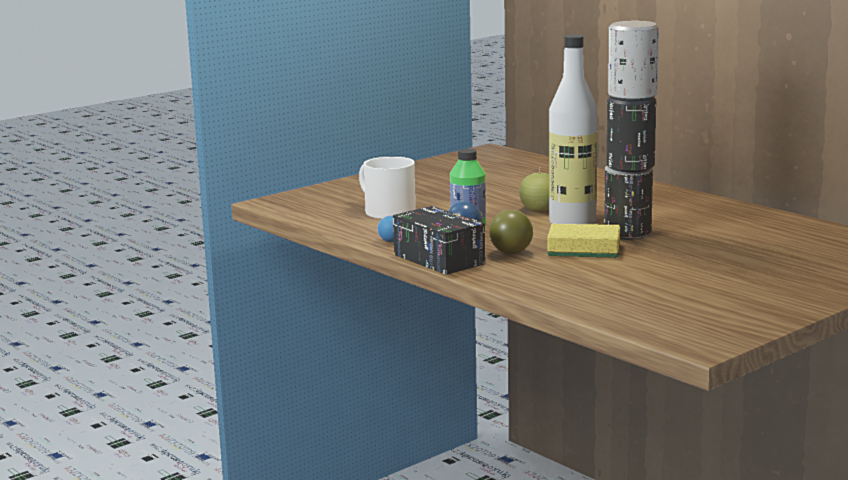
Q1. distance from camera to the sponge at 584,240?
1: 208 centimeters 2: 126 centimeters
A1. 1: 208 centimeters

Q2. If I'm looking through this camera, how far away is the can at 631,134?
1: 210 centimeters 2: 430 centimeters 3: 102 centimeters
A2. 1: 210 centimeters

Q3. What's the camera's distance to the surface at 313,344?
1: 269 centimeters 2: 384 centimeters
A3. 1: 269 centimeters

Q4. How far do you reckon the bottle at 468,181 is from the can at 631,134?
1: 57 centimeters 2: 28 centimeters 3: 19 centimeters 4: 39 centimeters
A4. 2: 28 centimeters

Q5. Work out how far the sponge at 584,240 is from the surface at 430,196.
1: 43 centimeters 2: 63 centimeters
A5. 1: 43 centimeters

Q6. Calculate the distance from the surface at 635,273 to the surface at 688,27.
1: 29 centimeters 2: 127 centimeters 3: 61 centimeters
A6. 3: 61 centimeters

